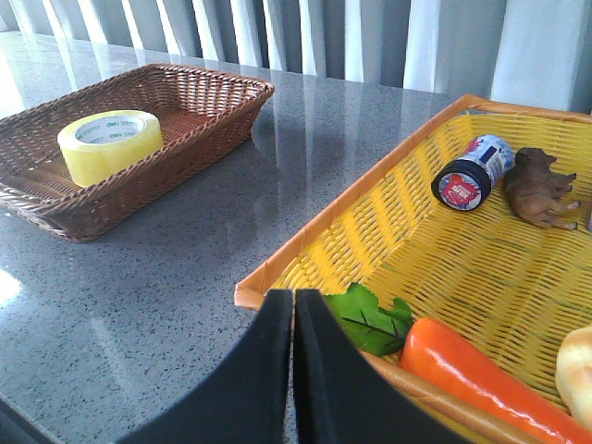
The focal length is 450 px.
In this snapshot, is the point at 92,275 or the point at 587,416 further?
the point at 92,275

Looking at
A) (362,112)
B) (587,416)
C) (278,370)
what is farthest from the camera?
(362,112)

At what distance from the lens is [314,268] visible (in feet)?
1.06

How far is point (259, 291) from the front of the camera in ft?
0.91

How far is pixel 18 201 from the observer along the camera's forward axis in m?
0.41

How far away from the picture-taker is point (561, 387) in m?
0.27

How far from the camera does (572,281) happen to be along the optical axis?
36.4 centimetres

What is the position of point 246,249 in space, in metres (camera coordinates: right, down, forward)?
(-0.044, 0.036, 0.433)

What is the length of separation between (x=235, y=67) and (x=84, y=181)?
0.47 meters

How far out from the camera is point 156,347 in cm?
34.5

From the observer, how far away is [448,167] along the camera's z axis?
0.43 metres

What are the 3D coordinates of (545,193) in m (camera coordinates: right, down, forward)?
(0.233, -0.016, 0.424)

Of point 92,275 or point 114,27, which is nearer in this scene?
point 92,275

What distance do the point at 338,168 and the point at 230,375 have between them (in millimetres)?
487

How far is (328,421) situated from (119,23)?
3.887ft

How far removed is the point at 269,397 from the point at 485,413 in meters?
0.17

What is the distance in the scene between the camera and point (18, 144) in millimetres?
561

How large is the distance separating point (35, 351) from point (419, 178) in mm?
354

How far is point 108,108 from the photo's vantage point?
649 mm

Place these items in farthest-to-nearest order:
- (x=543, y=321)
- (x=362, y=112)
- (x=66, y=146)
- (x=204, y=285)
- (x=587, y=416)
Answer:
1. (x=362, y=112)
2. (x=66, y=146)
3. (x=204, y=285)
4. (x=543, y=321)
5. (x=587, y=416)

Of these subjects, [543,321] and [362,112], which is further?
[362,112]

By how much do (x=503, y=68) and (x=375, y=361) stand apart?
0.60m

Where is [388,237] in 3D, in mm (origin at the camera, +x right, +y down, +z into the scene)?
(84, 23, 396)
